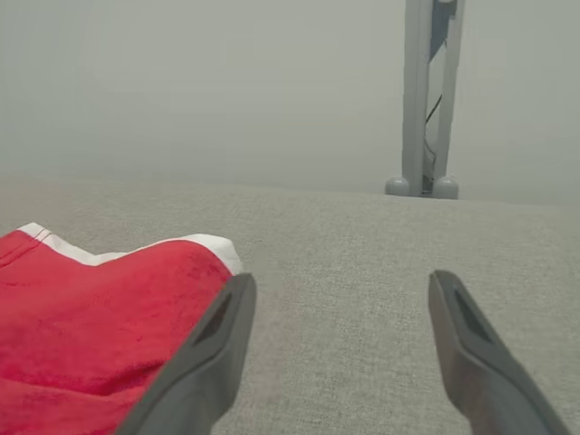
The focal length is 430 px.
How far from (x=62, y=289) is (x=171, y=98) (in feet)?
1.760

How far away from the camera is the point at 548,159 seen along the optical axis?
602 mm

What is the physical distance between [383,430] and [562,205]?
591 millimetres

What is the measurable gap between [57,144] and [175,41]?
0.329 metres

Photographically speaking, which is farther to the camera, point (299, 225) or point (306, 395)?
point (299, 225)

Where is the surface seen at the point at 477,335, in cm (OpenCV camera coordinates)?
(3.8, 2.4, 8.2)

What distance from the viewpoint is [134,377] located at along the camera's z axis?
20.5 centimetres

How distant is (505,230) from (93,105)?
2.272 feet

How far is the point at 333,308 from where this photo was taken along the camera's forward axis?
269mm

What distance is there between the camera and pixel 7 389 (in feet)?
0.622

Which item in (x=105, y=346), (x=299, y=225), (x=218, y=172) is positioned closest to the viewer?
(x=105, y=346)

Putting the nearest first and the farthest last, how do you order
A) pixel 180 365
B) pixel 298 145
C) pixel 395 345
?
1. pixel 180 365
2. pixel 395 345
3. pixel 298 145

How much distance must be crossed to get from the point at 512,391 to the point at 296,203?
0.345 metres

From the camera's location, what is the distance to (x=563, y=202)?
62.7cm

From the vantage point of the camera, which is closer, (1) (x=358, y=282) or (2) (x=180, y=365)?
(2) (x=180, y=365)

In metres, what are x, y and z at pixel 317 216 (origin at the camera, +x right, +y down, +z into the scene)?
(0.024, -0.001, 0.380)

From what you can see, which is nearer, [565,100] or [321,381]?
[321,381]

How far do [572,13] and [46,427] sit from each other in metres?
0.639

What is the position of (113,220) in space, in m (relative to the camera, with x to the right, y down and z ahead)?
(-0.158, 0.004, 0.409)

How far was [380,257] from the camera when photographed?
0.314 m

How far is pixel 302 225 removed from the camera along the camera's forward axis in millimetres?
367

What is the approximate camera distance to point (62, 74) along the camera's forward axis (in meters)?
0.751

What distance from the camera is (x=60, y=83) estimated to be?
2.498 feet
